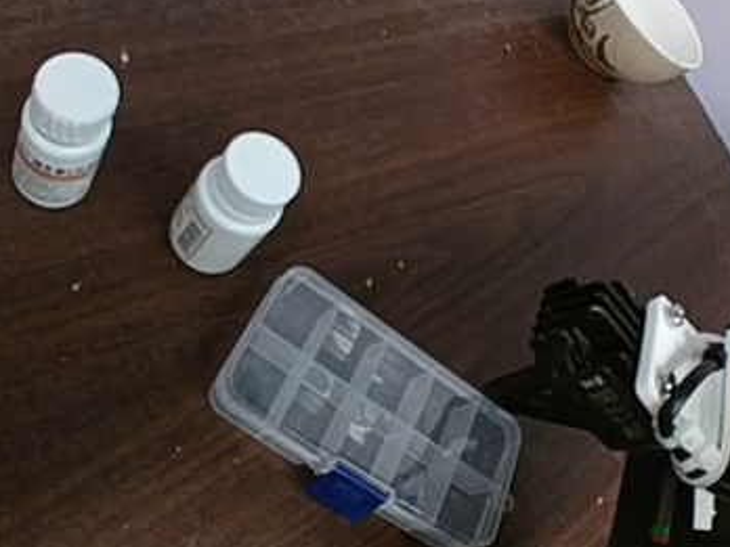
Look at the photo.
What would the coordinates of the small white bottle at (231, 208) be in the camera's reference frame (x right, y up, z forward), in cm? Answer: (-4.7, 2.5, 24.0)
What is the position of the blue latch in cm, measured from the camera along the axes x right, y up, z forward? Answer: (-1.1, -7.8, 25.7)
